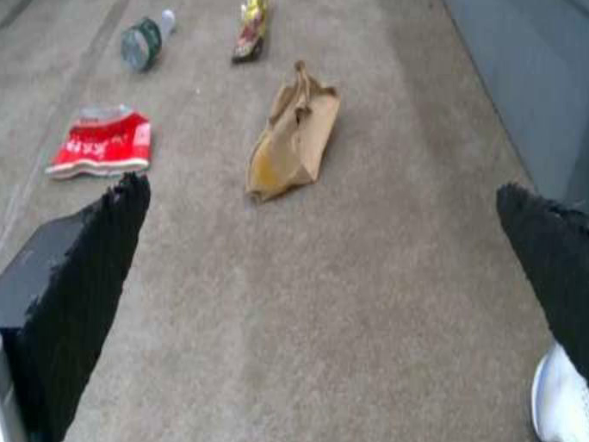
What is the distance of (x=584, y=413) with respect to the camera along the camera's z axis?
0.305 meters

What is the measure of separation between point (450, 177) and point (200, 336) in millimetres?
354

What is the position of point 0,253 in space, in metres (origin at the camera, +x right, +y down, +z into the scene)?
(-0.418, 0.035, 0.588)

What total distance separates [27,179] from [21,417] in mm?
734

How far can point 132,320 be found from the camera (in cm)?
49.5

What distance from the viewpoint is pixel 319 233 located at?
532mm

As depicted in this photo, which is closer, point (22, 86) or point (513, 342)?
point (513, 342)

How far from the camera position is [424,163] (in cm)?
58.1

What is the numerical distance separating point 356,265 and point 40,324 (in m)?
0.443

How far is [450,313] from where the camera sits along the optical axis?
447mm

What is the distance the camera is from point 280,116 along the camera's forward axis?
22.61 inches

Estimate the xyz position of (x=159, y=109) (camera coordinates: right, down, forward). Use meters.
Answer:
(-0.244, -0.151, 0.750)

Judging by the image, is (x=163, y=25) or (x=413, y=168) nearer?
(x=413, y=168)

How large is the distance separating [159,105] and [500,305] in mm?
601

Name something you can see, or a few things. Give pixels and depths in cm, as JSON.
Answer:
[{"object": "paper scrap", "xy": [295, 136], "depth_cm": 59.1}]

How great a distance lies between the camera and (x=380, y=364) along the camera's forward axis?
425 mm

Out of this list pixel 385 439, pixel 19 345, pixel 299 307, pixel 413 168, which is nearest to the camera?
pixel 19 345

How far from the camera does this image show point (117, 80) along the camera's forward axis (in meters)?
0.834
